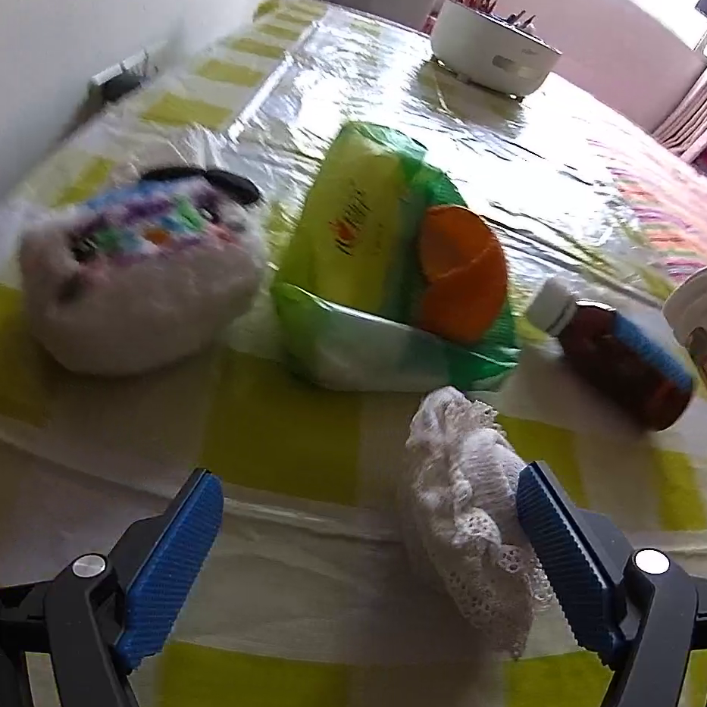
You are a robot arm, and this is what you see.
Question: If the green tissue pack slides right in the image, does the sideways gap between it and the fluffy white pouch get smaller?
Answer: no

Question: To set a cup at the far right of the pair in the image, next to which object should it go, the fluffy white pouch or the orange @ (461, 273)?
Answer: the orange

